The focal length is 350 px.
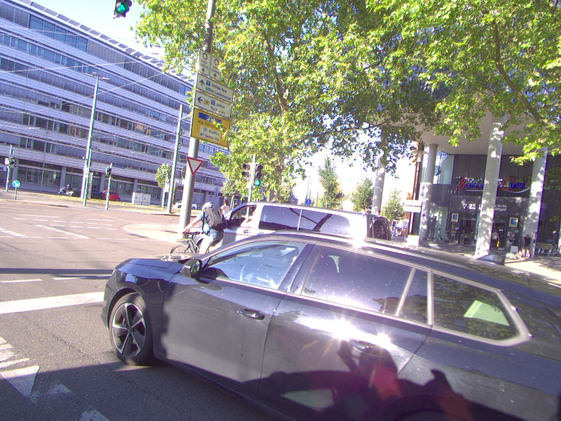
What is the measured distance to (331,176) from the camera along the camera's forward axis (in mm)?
37754

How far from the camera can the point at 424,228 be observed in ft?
113

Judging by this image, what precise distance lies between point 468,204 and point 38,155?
58.5 m

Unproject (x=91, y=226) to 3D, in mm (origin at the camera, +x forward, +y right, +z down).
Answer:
(15955, -8460, 712)

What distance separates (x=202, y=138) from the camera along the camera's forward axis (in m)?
15.0

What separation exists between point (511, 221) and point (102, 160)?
5978cm

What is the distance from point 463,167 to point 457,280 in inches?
1656

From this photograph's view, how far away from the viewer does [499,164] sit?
2219 centimetres

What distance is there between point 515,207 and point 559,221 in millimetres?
6178

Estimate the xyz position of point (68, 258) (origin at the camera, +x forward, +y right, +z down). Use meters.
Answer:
(8.10, -4.81, 1.05)

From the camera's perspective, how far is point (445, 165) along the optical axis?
129 feet

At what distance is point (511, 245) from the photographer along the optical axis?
1143 inches

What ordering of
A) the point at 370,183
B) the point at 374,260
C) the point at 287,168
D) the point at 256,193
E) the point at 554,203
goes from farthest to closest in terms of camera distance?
1. the point at 370,183
2. the point at 554,203
3. the point at 287,168
4. the point at 256,193
5. the point at 374,260

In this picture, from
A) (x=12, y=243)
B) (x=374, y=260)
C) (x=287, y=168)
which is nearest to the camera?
(x=374, y=260)

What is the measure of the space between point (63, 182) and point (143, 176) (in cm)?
1328

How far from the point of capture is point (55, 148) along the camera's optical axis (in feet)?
181

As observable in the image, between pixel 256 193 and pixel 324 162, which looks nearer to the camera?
pixel 256 193

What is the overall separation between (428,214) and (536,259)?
1062cm

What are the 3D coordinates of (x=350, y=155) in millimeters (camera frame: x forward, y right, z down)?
(18472, 3758, -2816)

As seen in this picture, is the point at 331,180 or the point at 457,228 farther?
the point at 331,180

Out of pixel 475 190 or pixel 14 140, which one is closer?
pixel 475 190

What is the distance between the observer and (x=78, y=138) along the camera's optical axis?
188 ft

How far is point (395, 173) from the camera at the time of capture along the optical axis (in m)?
19.6
